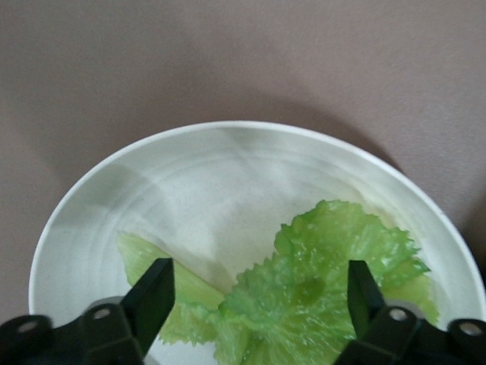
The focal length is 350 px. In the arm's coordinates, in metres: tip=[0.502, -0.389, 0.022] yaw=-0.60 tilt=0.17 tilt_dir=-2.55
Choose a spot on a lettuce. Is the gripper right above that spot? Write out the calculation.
Lettuce: at (307, 302)
Spot straight below the gripper: (262, 273)
Offset right in the picture ~ 0.022 m
Offset up in the picture ~ -0.011 m
Picture right, in the arm's axes = (cos(yaw), sin(yaw)) = (cos(-0.60), sin(-0.60)) = (0.825, -0.565)
Picture up, in the arm's axes = (-sin(yaw), cos(yaw)) = (0.565, 0.825)
Move = offset right * picture right + offset up * picture up = 0.022 * (0.825, -0.565) + (-0.011) * (0.565, 0.825) = (0.012, -0.022) m
Goal = tip + move = (0.502, -0.389) + (0.012, -0.022) = (0.514, -0.411) m
Distance to move = sqrt(0.012**2 + (-0.022)**2) = 0.025 m
Lined up (within 0.02 m)? 0.025 >= 0.02, so no
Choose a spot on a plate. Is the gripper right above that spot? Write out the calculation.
Plate: at (216, 175)
Spot straight below the gripper: (262, 273)
Offset right in the picture ~ -0.022 m
Offset up in the picture ~ 0.048 m
Picture right, in the arm's axes = (cos(yaw), sin(yaw)) = (cos(-0.60), sin(-0.60)) = (0.825, -0.565)
Picture up, in the arm's axes = (-sin(yaw), cos(yaw)) = (0.565, 0.825)
Move = offset right * picture right + offset up * picture up = -0.022 * (0.825, -0.565) + 0.048 * (0.565, 0.825) = (0.009, 0.052) m
Goal = tip + move = (0.502, -0.389) + (0.009, 0.052) = (0.511, -0.337) m
Distance to move = sqrt(0.009**2 + 0.052**2) = 0.053 m
Lined up (within 0.02 m)? 0.053 >= 0.02, so no
